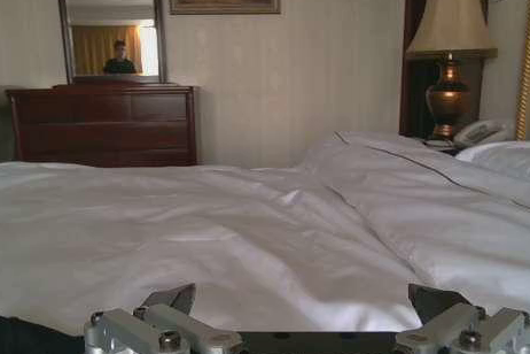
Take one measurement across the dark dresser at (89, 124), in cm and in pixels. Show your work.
Real size ~ 113.8 cm
Opposite edges: (14, 124), (194, 124)
Apparent size = 194 - 14 = 180 px
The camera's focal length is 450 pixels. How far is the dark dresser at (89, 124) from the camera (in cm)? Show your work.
Depth = focal length * real size / apparent size = 450 * 113.8 / 180 = 284.5 cm
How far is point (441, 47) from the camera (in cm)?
206.1
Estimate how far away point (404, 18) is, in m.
3.378
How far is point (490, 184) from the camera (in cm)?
72.8
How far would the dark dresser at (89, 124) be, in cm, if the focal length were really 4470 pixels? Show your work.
Depth = focal length * real size / apparent size = 4470 * 113.8 / 180 = 2826.0 cm
